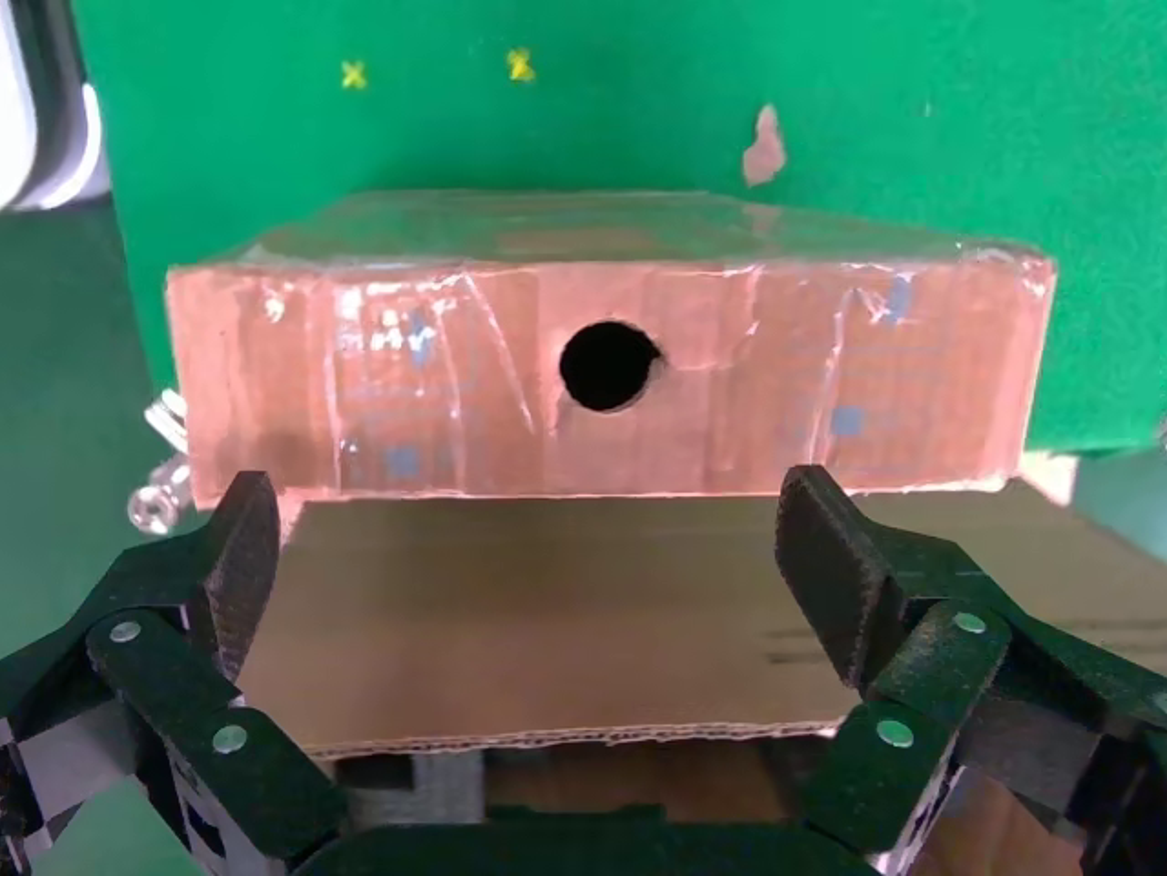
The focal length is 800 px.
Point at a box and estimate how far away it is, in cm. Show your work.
Position in the image: (449, 342)
Edge pixels: (175, 352), (1042, 332)
Size in pixels = √((1042 - 175)² + (352 - 332)²) = 867 px
Actual size ≈ 17.5 cm
Distance = focal length · actual size / size in pixels = 800 · 17.5 / 867 = 16.1 cm
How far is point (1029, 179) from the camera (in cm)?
35.4
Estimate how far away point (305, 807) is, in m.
0.073
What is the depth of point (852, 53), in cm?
34.1
